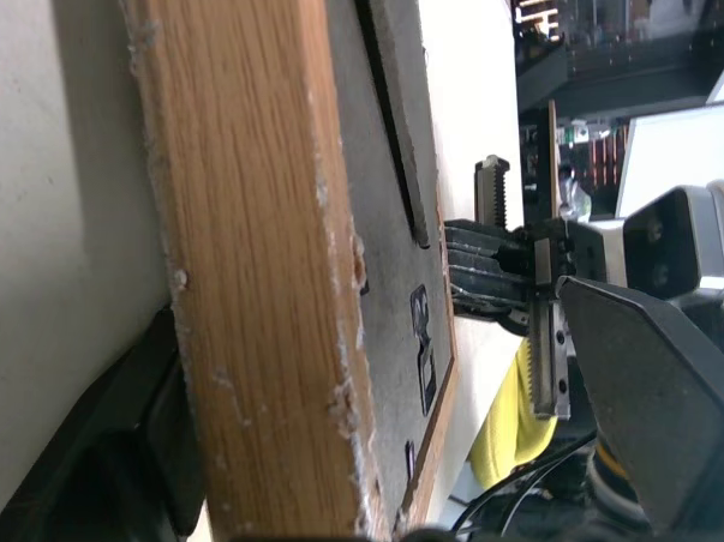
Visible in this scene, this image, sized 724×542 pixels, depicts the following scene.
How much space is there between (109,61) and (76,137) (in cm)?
1.5

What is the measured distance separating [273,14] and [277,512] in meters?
0.062

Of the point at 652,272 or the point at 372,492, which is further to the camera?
the point at 652,272

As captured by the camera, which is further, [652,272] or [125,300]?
[652,272]

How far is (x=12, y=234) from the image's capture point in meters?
0.063

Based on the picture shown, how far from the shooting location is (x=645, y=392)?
7.6 cm

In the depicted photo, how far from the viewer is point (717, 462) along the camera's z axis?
0.062 m

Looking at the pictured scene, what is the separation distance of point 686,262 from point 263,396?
169mm

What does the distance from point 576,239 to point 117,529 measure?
18.5 centimetres

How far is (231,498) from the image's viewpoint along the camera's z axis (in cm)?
6.1

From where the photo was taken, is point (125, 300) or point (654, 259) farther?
point (654, 259)

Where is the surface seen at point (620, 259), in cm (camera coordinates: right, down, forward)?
(10.6, -0.5, 19.3)

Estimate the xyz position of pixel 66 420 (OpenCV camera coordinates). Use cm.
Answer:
(-3.9, 2.0, 6.3)

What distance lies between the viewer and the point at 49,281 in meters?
0.067

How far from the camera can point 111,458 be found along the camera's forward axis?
6.3cm

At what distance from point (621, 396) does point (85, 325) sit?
0.089 meters

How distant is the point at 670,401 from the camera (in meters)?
0.070

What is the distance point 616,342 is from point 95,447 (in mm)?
85

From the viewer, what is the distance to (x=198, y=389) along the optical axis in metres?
0.061

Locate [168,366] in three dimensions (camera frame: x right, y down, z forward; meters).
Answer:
(-0.029, 0.014, 0.070)

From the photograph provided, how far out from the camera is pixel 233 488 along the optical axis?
6.1cm
